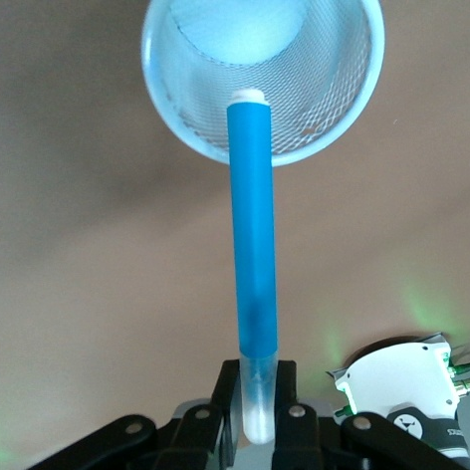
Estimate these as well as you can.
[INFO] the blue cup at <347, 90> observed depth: 16.9 centimeters
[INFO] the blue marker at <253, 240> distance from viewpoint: 13.3 centimeters
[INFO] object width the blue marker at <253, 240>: 1.4 centimeters
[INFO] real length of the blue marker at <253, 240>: 13.0 centimeters
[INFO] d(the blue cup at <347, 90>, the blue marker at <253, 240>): 8.4 centimeters
